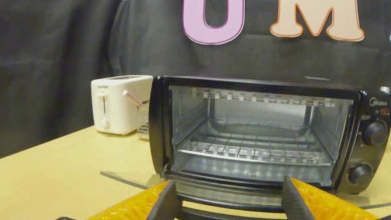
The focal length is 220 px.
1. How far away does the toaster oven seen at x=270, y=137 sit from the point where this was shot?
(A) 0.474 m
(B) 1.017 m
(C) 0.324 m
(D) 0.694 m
(A)
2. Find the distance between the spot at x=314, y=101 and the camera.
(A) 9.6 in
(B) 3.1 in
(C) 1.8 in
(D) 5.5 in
(A)
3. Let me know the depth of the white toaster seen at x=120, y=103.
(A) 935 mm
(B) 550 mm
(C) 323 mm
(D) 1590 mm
(B)
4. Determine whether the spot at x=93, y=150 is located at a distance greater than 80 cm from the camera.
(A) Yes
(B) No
(B)
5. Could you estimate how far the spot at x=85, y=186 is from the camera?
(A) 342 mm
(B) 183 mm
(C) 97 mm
(A)
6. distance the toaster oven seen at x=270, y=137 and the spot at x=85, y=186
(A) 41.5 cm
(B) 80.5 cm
(A)
